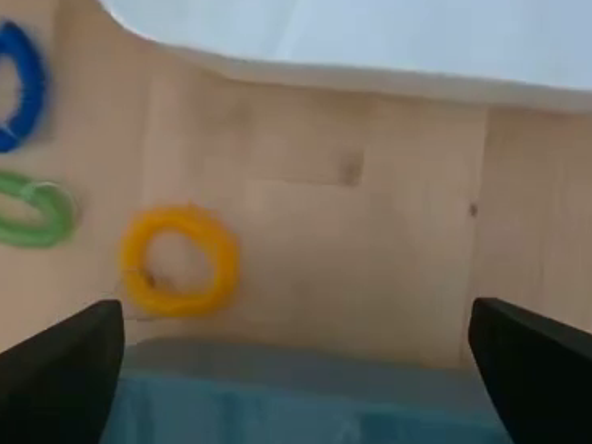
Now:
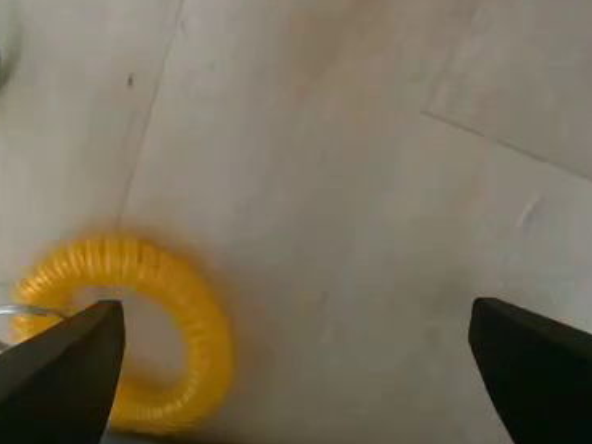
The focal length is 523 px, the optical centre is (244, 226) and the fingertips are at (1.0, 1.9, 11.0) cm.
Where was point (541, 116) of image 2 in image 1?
[295, 164]
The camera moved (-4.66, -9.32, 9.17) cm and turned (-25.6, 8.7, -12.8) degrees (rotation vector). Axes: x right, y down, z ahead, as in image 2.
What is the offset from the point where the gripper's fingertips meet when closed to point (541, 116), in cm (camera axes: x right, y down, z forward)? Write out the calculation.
Same point in image 1: (295, 164)
Lens distortion: small
With the camera's turn undone = (295, 164) rotated by (25.6, -8.7, 12.8) degrees = (260, -96)
Disparity in x = 260 - 541 = -281 px
Pixels from centre = 260 - 244 = 16 px
Depth = (focal length * move right - pixels from centre * move ahead) / disparity = (523 * (-4.66) - 16 * 9.17) / (-281) = (-2437.18 - 146.72) / (-281) = -2583.9 / (-281) = 9.2 cm
Right of the camera = (x - centre x) * depth / focal length = (541 - 244) * 9.2 / 523 = 5.2 cm
Down from the camera = (y - centre y) * depth / focal length = (116 - 226) * 9.2 / 523 = -1.9 cm
From the fingertips = (right, down, depth) - fingertips = (5.2, -1.9, 9.2) - (1.0, 1.9, 11.0) = (4.2, -3.8, -1.8) cm
Would closing now pinch that exact spot? no
